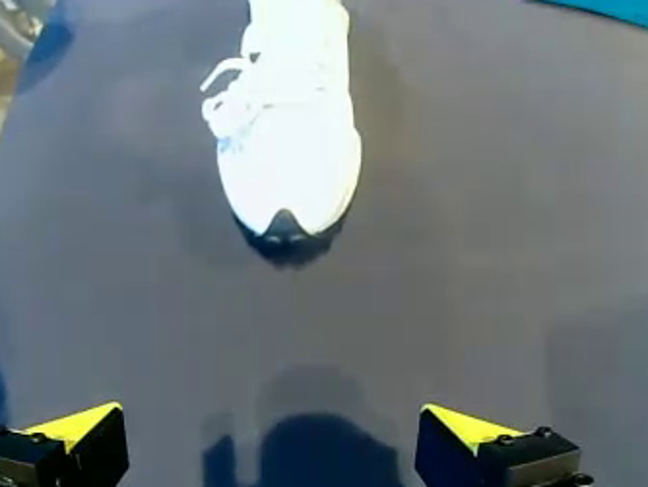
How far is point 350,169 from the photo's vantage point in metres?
0.261

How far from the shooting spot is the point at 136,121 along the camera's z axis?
342 mm

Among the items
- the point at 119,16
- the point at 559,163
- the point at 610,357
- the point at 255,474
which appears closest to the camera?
the point at 255,474

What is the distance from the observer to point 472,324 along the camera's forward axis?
0.277 metres

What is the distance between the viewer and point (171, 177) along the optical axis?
31.8 centimetres

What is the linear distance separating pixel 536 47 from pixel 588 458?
1.376ft

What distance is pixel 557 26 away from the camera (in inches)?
16.22

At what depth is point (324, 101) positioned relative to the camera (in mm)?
255

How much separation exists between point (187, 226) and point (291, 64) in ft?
0.473

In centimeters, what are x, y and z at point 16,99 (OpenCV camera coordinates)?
(-35.8, -18.0, 36.3)

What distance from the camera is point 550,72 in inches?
14.79

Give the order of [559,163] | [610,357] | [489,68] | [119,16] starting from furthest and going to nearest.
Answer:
1. [119,16]
2. [489,68]
3. [559,163]
4. [610,357]

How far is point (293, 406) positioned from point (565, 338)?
0.213 m

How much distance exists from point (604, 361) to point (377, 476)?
0.670 feet

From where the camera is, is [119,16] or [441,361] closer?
[441,361]

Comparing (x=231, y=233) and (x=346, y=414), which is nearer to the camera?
(x=346, y=414)

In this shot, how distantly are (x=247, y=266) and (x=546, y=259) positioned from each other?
9.30 inches

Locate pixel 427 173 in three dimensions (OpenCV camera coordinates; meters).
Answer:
(0.085, -0.057, 0.321)

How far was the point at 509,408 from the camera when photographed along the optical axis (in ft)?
0.837

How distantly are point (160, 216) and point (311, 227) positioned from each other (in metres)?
0.135

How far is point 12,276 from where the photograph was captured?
11.16 inches

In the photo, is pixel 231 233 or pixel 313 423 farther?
pixel 231 233

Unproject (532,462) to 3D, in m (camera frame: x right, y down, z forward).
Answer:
(0.044, 0.043, 0.067)
